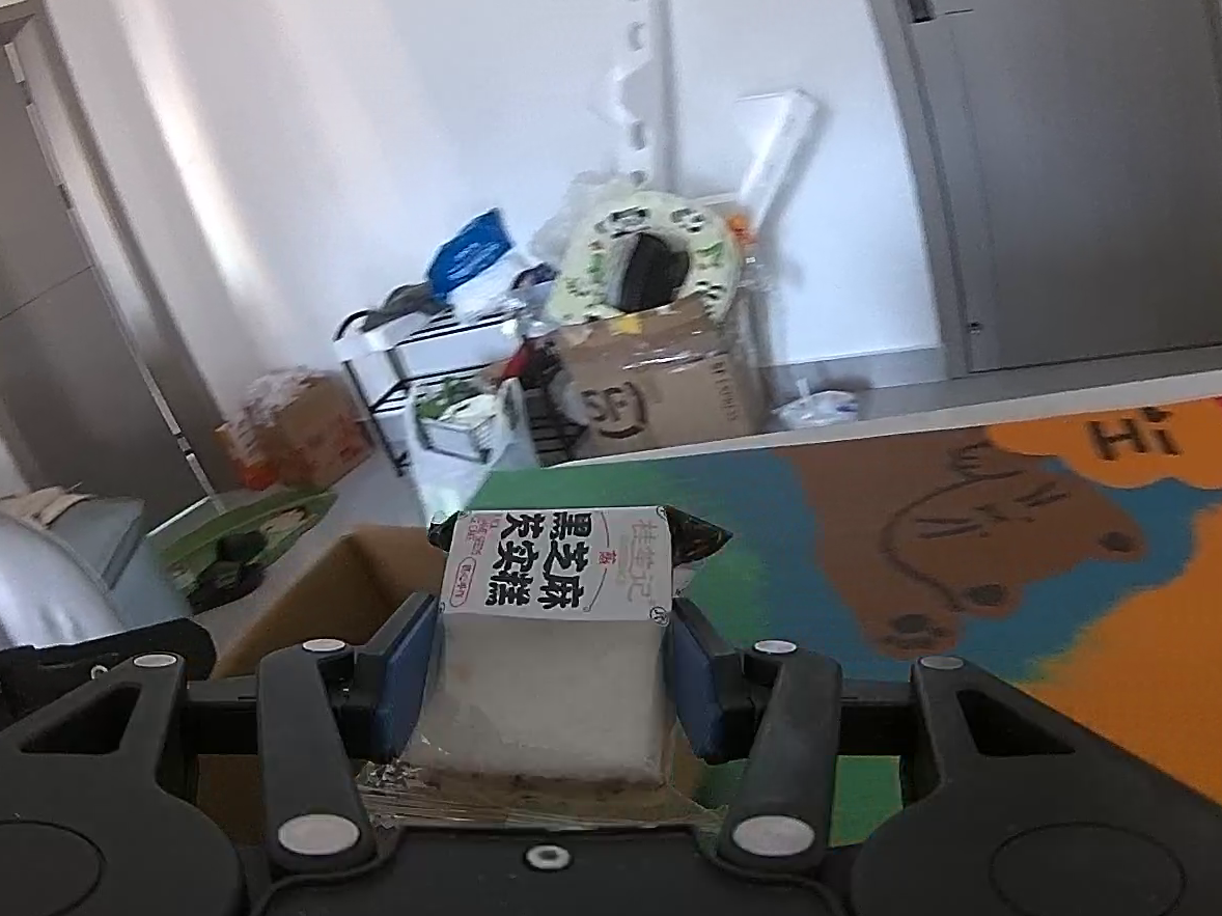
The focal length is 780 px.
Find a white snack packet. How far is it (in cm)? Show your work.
Pixel: (558, 574)
Endpoints: (443, 634), (661, 646)
Apparent size = √((661 − 443)² + (646 − 634)²) = 218 px
True size ≈ 3.7 cm
Depth = focal length × true size ÷ apparent size = 780 × 3.7 ÷ 218 = 13.2 cm
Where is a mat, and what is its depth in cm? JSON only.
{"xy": [1044, 552], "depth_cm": 31.4}
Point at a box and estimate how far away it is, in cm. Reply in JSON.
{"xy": [339, 582], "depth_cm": 32.9}
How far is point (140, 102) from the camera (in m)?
2.33
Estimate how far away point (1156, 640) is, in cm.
24.1
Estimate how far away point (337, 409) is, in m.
2.60
